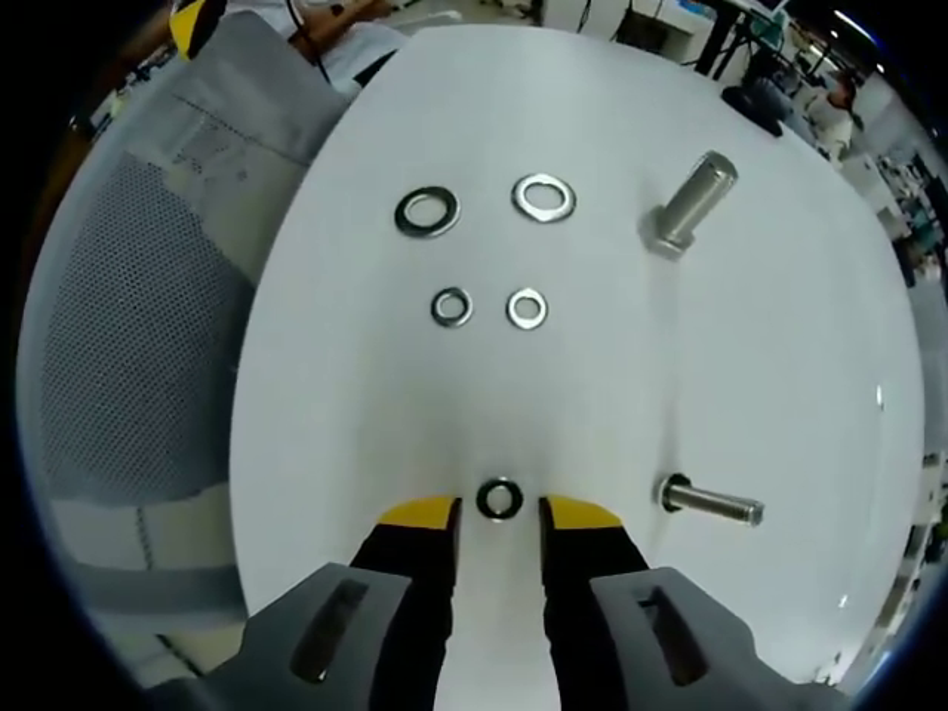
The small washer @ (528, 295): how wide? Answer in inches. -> 0.7
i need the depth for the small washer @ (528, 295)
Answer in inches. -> 5.5
